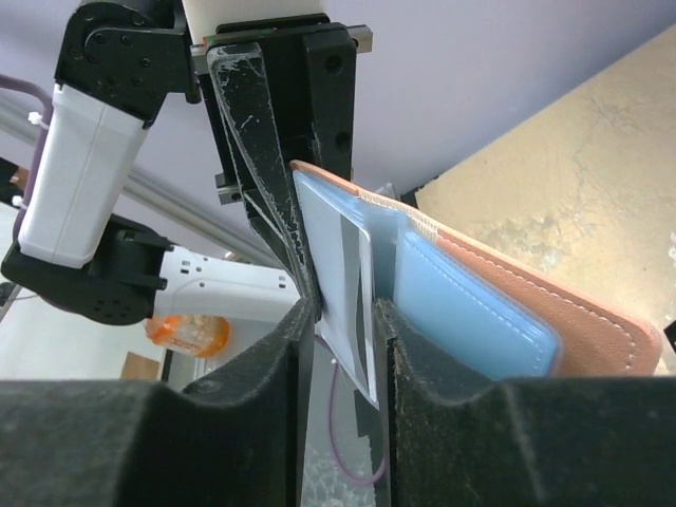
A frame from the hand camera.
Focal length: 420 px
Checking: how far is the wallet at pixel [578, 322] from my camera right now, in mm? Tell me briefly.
It's roughly 97 mm from the lens.

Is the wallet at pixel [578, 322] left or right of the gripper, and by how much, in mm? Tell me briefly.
Probably 56 mm to the right.

